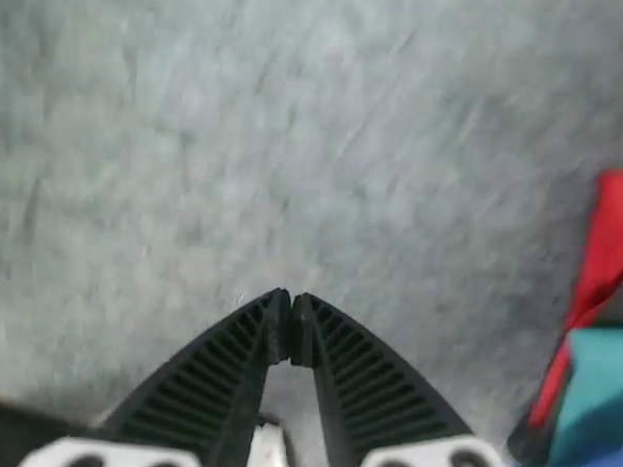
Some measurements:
what depth is pixel (121, 438) at
Answer in cm.
Answer:
7.9 centimetres.
what depth is pixel (531, 222) at
Answer in cm.
Answer:
22.9 centimetres.
what depth is pixel (347, 330) at
Answer in cm.
Answer:
11.2 centimetres.
what depth is pixel (433, 89) at
Answer in cm.
Answer:
20.8 centimetres.
what depth is pixel (34, 247) at
Answer in cm.
Answer:
23.8 centimetres.
what depth is pixel (95, 374) at
Answer in cm.
Answer:
26.5 centimetres.
the depth at pixel (165, 185), in cm?
Answer:
22.6 centimetres.
